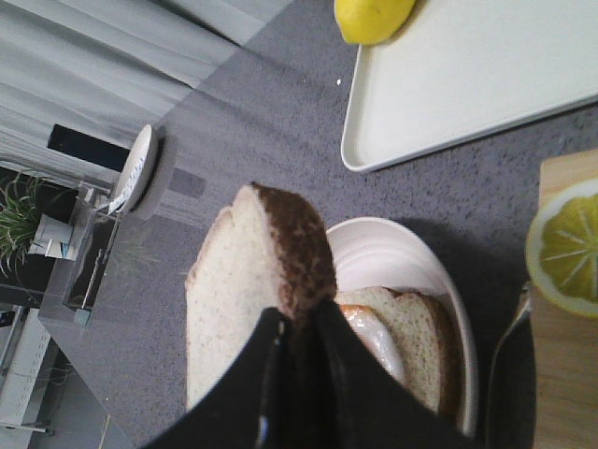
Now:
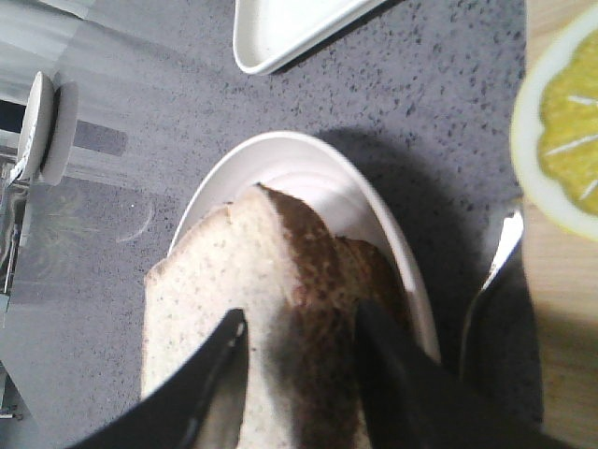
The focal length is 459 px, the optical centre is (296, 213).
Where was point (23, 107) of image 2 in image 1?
[127, 150]
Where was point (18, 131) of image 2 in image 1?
[118, 170]
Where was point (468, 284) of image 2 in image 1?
[499, 330]
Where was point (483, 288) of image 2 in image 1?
[507, 333]
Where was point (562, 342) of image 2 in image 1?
[545, 363]
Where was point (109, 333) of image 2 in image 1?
hidden
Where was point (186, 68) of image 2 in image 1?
[294, 151]
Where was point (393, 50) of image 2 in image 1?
[459, 175]
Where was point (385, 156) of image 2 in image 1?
[449, 243]
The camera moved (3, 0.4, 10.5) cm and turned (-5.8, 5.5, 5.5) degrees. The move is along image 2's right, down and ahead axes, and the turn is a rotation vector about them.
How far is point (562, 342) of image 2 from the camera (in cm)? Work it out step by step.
Match in image 1: (545, 363)
Lens distortion: small
Corrected for the turn = (545, 363) rotated by (5.8, -5.5, -5.5) degrees = (495, 287)
Shift in x = 495 - 562 = -67 px
Pixels from centre = 495 - 296 = 199 px
Depth = (focal length · move right - pixels from centre · move ahead) / shift = (459 · 3 - 199 · 10.5) / (-67) = (1377 - 2089.5) / (-67) = -712.5 / (-67) = 10.6 cm
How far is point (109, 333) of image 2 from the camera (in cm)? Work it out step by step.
Match in image 1: hidden, so can't triangulate
Depth by eye ≈ 37.6 cm
